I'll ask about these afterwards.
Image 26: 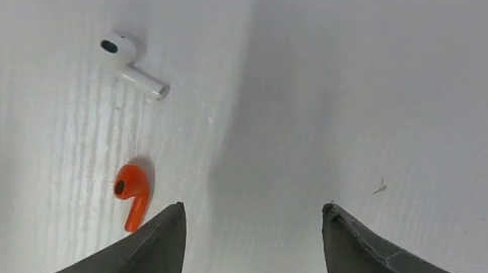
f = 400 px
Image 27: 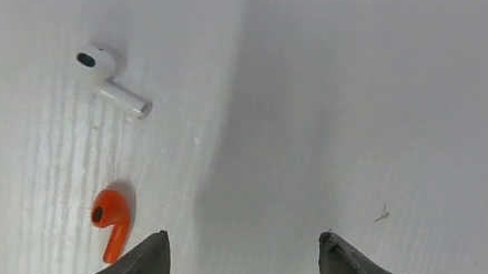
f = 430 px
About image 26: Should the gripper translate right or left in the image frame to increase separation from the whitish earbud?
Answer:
right
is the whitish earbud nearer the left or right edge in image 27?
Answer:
left
